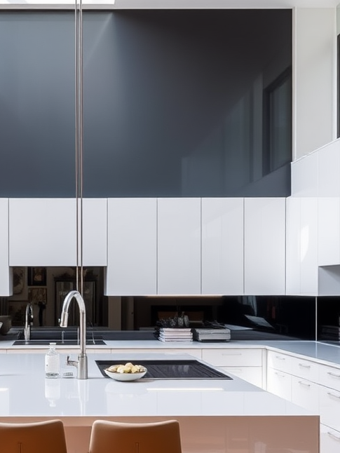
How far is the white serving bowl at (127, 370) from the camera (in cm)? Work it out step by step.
Opposite edges: (104, 371), (146, 371)
True size: about 22.1 cm
Size in the image = 146 - 104 = 42 px
Focal length: about 680 px
Depth = focal length * true size / size in the image = 680 * 22.1 / 42 = 357.8 cm
